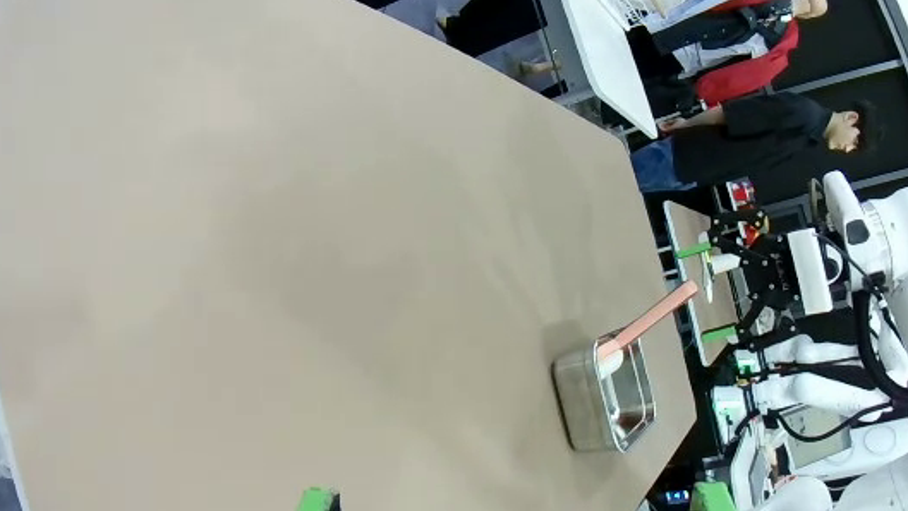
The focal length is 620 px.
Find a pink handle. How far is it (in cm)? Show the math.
Position in the image: (687, 288)
Opposite edges: (597, 358), (694, 284)
Size in the image = √((694 − 597)² + (358 − 284)²) = 122 px
Real size ≈ 13.5 cm
Distance from the camera = focal length × real size / size in the image = 620 × 13.5 / 122 = 68.6 cm
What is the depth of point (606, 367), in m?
0.68
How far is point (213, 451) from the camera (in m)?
0.29
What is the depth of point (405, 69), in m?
0.54
